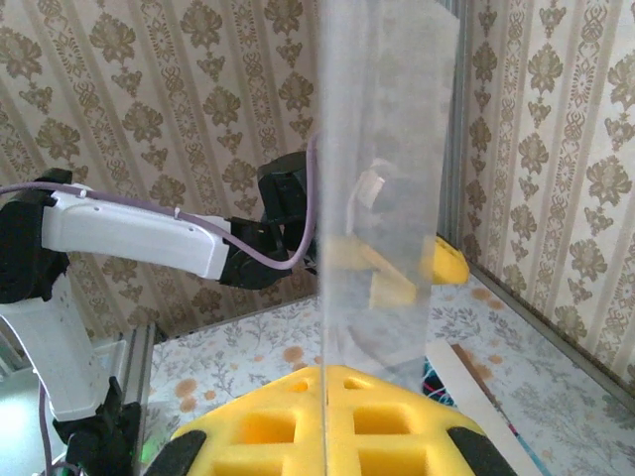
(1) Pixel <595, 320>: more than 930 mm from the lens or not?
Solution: no
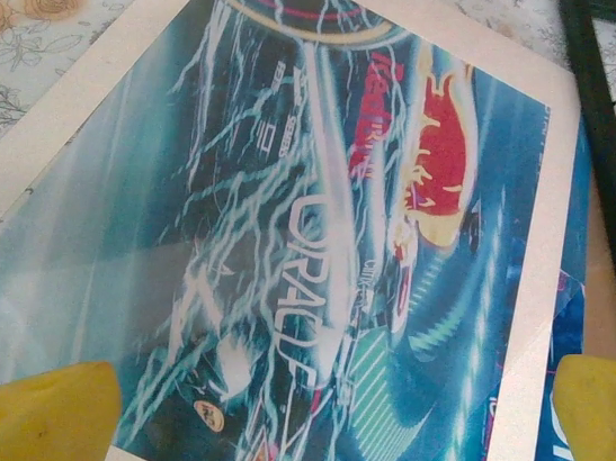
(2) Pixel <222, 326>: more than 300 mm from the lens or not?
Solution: no
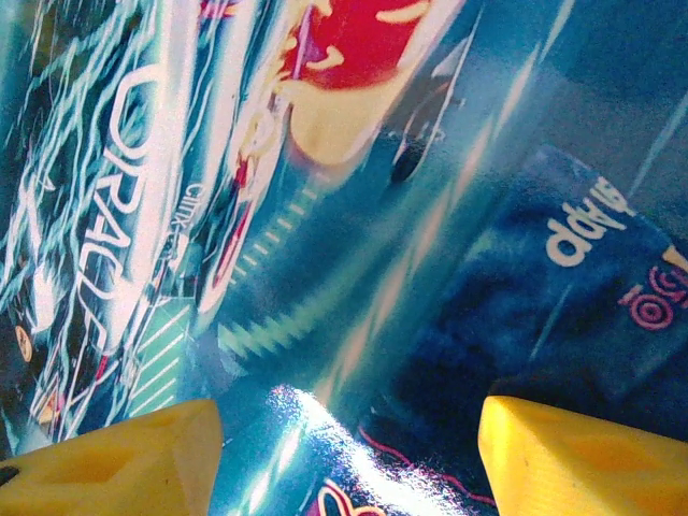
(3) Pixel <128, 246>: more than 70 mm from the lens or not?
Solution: yes
